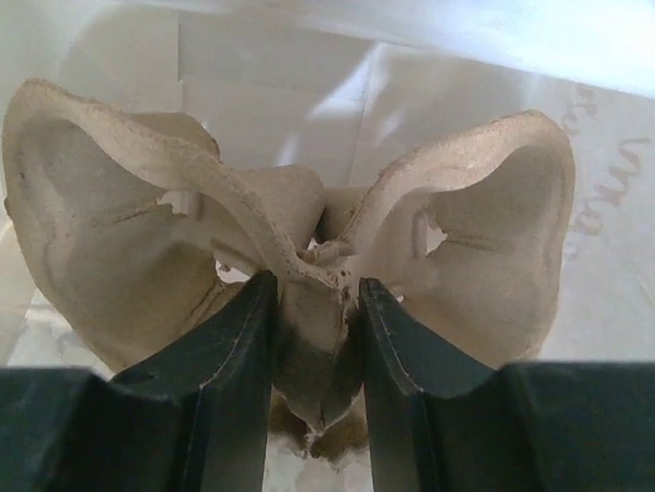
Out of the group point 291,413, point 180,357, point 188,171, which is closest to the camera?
point 180,357

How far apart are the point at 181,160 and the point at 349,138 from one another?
4.21 inches

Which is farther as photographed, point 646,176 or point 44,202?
point 646,176

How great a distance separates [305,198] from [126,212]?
62mm

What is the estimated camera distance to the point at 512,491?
3.6 cm

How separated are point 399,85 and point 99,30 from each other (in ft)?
0.361

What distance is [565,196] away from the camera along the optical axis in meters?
0.151

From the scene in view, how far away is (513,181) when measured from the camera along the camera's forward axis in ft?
0.504

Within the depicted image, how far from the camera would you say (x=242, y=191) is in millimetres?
108

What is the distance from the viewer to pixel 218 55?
0.175 meters

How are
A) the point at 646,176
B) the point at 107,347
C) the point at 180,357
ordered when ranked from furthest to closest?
the point at 646,176 → the point at 107,347 → the point at 180,357

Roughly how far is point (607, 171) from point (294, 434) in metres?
0.189

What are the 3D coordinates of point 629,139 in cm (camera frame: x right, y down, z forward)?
(13.6, -4.8, 21.9)

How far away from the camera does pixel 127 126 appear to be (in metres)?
0.108

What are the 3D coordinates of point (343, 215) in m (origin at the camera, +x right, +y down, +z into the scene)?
(0.005, -0.009, 0.148)

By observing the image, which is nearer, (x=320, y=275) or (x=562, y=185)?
(x=320, y=275)

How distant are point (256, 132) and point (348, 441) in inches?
4.70

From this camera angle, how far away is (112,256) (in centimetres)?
16.1

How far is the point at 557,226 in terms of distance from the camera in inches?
6.19

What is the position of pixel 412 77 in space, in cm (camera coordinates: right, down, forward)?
(3.3, -6.6, 18.9)

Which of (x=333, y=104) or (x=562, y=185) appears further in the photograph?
(x=333, y=104)

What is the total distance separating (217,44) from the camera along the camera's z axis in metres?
0.173

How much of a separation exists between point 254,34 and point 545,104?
0.403 feet
